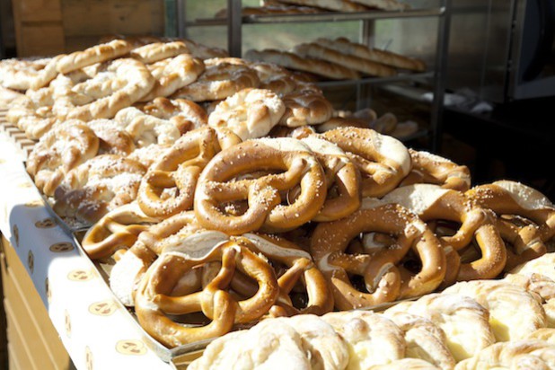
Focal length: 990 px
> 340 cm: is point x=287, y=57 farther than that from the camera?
nope
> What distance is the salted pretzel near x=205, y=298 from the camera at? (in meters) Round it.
1.08 m
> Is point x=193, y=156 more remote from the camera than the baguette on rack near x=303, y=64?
nope
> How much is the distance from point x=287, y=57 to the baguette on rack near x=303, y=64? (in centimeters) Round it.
4 cm
